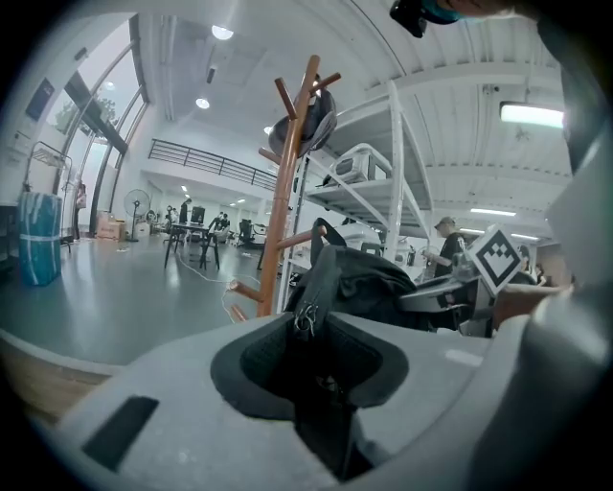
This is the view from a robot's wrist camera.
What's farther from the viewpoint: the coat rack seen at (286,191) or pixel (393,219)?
Pixel (393,219).
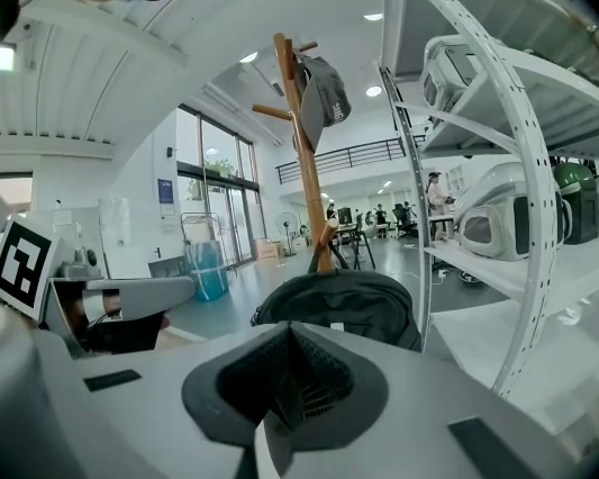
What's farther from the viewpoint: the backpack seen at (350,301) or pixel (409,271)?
Pixel (409,271).
